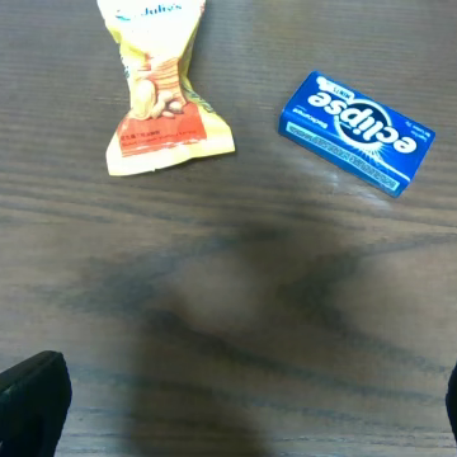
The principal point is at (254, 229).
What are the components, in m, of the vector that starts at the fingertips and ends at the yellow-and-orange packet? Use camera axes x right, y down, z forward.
-0.042, -0.084, 0.115
